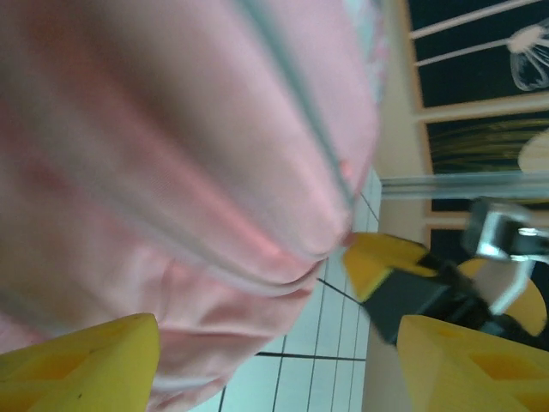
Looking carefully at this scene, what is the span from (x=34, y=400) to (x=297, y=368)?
15.26 inches

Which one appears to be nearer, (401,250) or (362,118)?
(362,118)

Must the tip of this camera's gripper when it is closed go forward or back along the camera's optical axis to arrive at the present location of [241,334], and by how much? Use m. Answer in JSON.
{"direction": "forward", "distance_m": 0.084}

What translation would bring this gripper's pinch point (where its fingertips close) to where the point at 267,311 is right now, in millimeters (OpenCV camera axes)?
(-5, 24, 98)

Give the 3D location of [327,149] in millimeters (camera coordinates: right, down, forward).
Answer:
(30, -32, 185)

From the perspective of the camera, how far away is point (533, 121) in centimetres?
57.9

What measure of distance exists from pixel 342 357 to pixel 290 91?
1.706ft

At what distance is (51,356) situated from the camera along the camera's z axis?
2.80 inches

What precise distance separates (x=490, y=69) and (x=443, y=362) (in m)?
0.563

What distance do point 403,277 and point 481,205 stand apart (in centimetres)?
8.0

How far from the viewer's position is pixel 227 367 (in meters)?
0.169

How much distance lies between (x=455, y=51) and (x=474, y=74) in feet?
0.193

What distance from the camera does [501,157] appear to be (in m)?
0.690

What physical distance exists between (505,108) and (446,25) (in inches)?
8.41

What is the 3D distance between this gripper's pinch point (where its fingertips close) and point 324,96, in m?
0.132

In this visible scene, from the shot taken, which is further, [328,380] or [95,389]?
[328,380]

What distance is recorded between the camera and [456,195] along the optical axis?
79.2cm

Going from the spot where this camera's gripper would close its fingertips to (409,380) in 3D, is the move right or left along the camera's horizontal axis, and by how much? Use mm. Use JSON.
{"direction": "right", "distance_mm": 35}

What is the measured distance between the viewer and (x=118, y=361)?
7.2cm

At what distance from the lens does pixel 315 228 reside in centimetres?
19.0

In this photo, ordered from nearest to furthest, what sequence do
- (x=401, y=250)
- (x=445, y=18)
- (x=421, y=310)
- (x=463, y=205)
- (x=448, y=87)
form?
(x=421, y=310) < (x=401, y=250) < (x=445, y=18) < (x=448, y=87) < (x=463, y=205)

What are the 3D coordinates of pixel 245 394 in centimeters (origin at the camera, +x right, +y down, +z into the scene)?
(-2.5, 17.1, 30.9)

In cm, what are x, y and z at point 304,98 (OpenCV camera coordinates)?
(1.5, -5.2, 16.0)

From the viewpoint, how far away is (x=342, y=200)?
21.0 centimetres

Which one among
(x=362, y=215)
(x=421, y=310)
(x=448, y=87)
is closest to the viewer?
(x=421, y=310)

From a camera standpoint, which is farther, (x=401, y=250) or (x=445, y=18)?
(x=445, y=18)

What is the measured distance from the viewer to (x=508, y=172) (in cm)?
73.4
